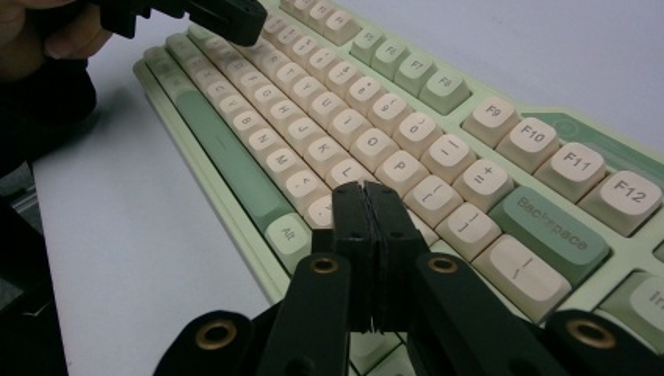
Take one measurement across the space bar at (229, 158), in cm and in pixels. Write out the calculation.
Actual size ≈ 1.8 cm
Edges: (216, 168), (244, 148)
Size in pixels = √((244 - 216)² + (168 - 148)²) = 34 px
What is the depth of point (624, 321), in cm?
10.4
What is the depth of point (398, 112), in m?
0.162
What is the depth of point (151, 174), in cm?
21.7
